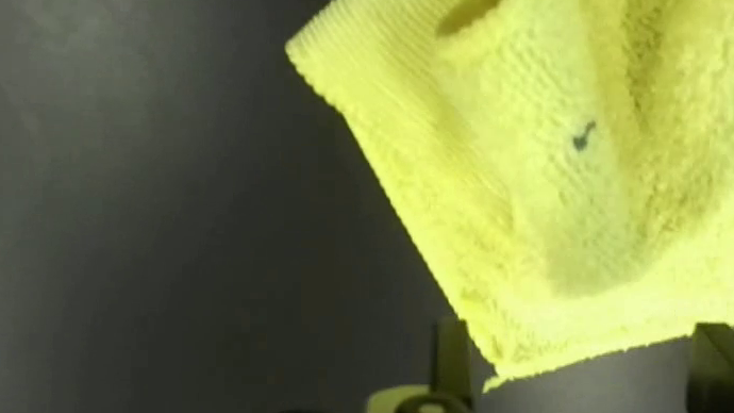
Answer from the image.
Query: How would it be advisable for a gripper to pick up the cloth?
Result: Pinch a raised fold, then lift gently.
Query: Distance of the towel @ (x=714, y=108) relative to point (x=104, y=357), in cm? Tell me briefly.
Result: Just about 21.7 centimetres.
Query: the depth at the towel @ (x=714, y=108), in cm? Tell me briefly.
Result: Roughly 15.9 centimetres.
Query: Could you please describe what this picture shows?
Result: A rumpled yellow cloth with a small dark mark lies on a dark grey surface, with parts of a gripper visible at the bottom edge.
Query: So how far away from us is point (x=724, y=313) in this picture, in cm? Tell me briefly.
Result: Estimated at 19.9 centimetres.
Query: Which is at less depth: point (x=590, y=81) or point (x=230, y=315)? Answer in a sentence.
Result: That's point (x=590, y=81).
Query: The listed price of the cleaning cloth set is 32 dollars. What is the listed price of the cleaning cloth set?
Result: 32 dollars
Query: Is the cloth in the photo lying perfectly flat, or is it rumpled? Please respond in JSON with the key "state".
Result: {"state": "rumpled"}
